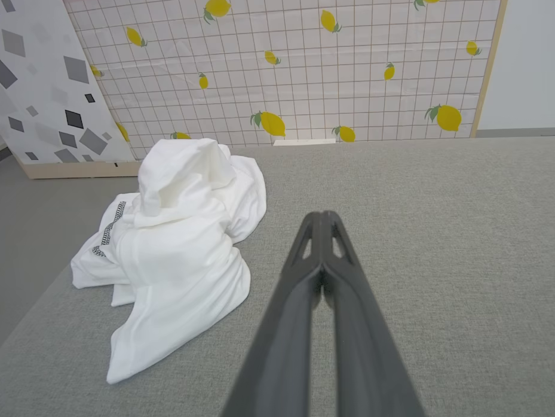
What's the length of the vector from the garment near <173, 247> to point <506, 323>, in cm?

27.7 cm.

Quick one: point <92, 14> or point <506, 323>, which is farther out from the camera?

Point <92, 14>.

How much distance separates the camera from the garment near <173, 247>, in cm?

26.2 cm.

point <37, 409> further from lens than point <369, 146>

No.

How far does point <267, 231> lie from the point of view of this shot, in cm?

33.1 cm.

